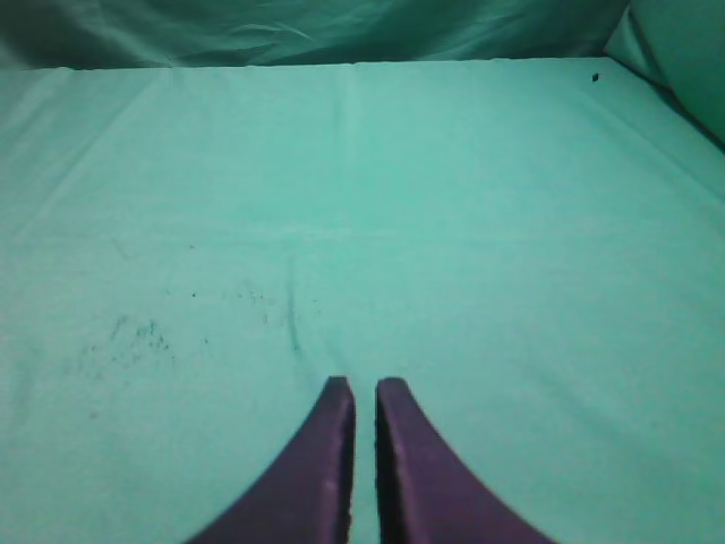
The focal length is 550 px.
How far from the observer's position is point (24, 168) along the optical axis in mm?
496

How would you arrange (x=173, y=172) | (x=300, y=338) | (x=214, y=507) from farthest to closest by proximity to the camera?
(x=173, y=172) → (x=300, y=338) → (x=214, y=507)

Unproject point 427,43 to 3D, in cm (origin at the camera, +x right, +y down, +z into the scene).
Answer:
(7.7, -25.8, 69.1)

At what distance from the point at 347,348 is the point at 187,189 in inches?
8.76

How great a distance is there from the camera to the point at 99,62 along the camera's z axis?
724 mm

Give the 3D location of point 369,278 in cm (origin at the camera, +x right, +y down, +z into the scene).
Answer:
(0.3, 1.7, 35.8)

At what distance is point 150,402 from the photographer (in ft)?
0.94

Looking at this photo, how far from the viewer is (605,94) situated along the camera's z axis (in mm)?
566

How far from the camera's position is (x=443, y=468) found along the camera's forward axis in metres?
0.08

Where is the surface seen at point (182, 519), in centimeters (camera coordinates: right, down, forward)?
(-7.7, 11.4, 23.9)

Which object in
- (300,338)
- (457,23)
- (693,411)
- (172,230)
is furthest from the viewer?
(457,23)

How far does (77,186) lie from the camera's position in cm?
46.6

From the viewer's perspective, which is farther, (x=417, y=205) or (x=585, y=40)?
(x=585, y=40)

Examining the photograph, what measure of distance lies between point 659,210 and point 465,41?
0.38 m

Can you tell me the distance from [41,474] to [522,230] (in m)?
0.32

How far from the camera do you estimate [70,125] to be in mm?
565

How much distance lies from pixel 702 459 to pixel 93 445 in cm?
28.1

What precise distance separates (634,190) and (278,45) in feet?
1.54

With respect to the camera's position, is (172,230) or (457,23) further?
(457,23)

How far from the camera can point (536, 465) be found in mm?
251

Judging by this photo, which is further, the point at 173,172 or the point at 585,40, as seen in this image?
the point at 585,40

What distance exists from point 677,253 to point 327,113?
0.34 m

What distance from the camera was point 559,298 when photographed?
0.34m
